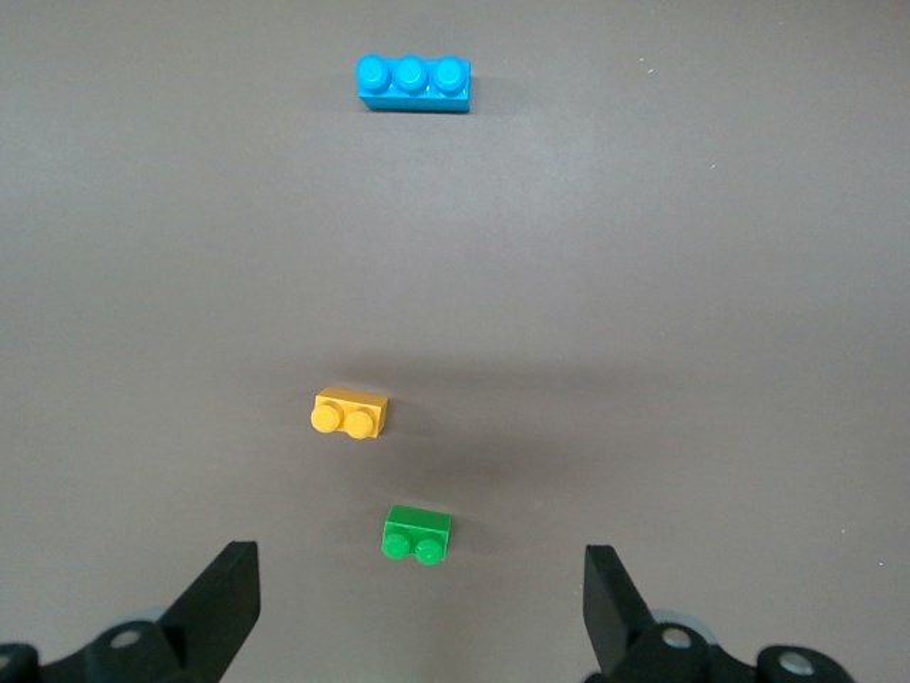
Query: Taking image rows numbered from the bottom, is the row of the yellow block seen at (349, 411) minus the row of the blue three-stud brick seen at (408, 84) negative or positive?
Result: negative
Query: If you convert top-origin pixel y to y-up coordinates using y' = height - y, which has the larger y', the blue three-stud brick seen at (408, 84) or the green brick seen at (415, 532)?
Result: the blue three-stud brick
